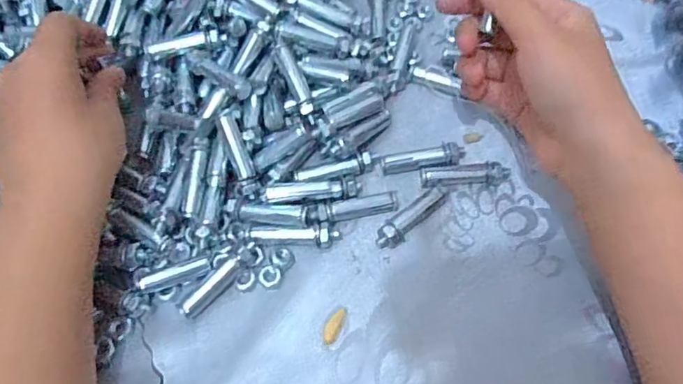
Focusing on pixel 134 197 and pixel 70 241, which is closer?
pixel 70 241

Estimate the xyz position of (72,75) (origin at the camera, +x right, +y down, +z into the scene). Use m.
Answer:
(-0.144, -0.062, 0.283)

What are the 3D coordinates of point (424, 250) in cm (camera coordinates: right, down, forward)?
(5.1, 3.5, 32.1)

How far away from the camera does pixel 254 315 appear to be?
30.4 centimetres

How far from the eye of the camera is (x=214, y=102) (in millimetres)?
341

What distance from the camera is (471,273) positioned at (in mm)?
316

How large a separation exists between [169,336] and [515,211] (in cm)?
22.0

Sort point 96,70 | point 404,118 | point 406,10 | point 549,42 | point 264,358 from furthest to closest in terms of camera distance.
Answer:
point 406,10 → point 404,118 → point 96,70 → point 264,358 → point 549,42

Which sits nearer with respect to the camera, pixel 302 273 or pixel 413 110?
pixel 302 273

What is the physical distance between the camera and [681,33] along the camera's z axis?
0.399m

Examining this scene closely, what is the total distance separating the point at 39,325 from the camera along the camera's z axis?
0.247 meters

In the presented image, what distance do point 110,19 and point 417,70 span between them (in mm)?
216

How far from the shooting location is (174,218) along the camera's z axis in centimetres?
31.1

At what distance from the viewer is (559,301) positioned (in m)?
0.308

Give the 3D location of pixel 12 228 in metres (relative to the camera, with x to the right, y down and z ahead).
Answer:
(-0.157, 0.018, 0.253)

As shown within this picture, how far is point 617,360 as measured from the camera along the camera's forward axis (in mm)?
292

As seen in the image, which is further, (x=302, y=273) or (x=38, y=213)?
(x=302, y=273)

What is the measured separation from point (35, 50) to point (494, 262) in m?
0.279

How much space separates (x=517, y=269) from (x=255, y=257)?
156 mm

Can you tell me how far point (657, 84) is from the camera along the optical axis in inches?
14.96

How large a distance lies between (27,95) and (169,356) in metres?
0.155

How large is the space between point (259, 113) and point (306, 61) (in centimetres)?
5.4

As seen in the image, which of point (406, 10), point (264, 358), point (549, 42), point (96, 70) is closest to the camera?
point (549, 42)
